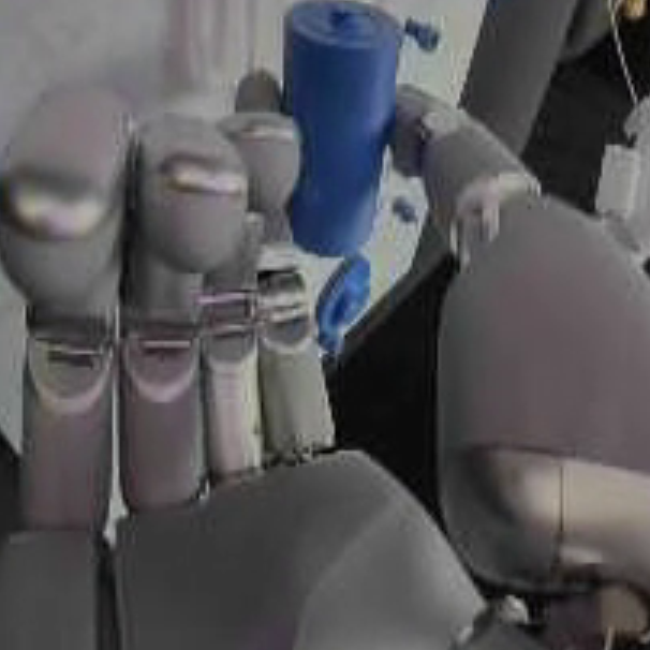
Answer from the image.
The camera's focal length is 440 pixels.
Please tell me the depth of pixel (275, 1) as seen from the camera. Measure in cm. Just the number.
Answer: 14.8
How far is pixel (146, 91) from me, looking through this camera? Measure in cm. Just the number.
Answer: 13.4
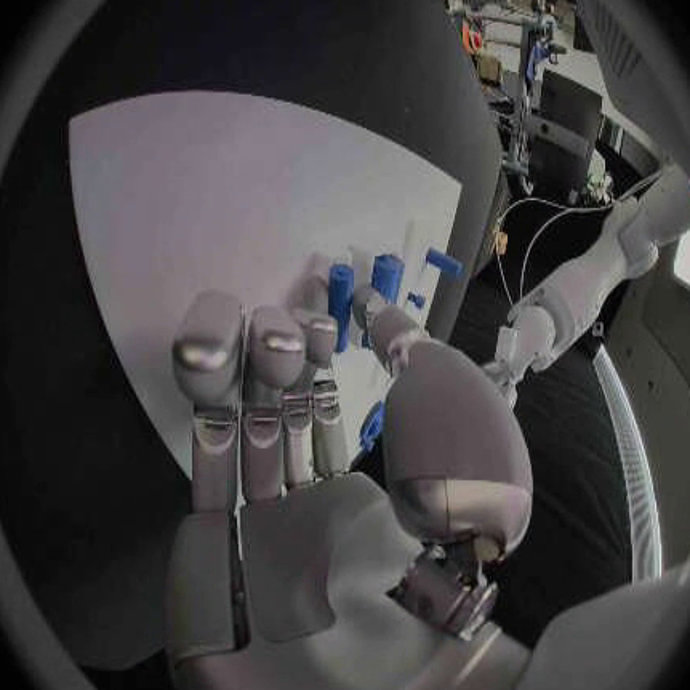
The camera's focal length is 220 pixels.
Please tell me the depth of pixel (319, 290) as seen from the camera. Measure in cm. Just the number.
Answer: 14.1
How far is pixel (415, 162) from me, looking through this camera? Measure in cm. Just the number.
Answer: 15.6
